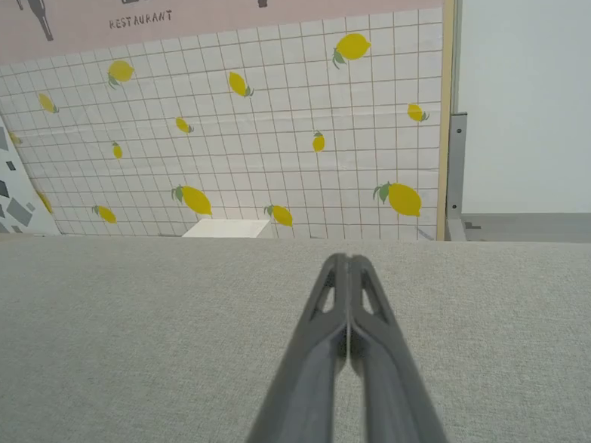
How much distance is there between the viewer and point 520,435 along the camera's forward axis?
0.201m

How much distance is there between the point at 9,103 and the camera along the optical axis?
1.162m

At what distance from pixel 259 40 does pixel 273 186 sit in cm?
35.6

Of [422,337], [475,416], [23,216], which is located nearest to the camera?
[475,416]

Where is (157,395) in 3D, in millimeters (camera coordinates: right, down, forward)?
(-99, 126, 276)

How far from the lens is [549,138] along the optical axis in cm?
90.3

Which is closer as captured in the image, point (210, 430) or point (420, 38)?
point (210, 430)

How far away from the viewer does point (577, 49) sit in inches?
31.49

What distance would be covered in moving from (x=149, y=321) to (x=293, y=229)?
72.6 centimetres

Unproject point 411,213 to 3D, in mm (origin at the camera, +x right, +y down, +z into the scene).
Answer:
(299, -19, 932)

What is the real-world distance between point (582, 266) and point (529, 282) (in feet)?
0.219

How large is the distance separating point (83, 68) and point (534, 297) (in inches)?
45.32

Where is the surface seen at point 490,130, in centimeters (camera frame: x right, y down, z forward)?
(51.3, -24.2, 93.9)

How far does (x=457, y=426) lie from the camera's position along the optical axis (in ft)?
0.697

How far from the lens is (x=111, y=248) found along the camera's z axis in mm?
541

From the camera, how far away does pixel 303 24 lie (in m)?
0.816

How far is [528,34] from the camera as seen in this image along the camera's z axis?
0.820m

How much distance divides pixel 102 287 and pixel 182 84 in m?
0.680

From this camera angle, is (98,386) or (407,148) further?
(407,148)

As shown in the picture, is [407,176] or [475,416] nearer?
[475,416]

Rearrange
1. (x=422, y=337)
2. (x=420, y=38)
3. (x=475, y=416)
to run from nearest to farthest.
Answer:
(x=475, y=416), (x=422, y=337), (x=420, y=38)

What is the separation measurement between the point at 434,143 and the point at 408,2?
0.969ft

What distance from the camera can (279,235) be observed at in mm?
1087
